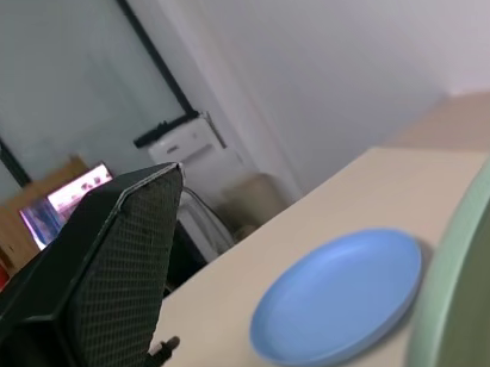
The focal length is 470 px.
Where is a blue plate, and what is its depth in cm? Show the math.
Pixel: (359, 273)
Edges: (259, 353), (418, 246)
Size in pixels = √((418 − 259)² + (353 − 246)²) = 192 px
Actual size ≈ 19.1 cm
Depth = focal length × actual size / size in pixels = 470 × 19.1 / 192 = 46.8 cm
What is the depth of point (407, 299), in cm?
41.5
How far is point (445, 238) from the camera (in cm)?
9.4
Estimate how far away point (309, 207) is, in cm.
79.8
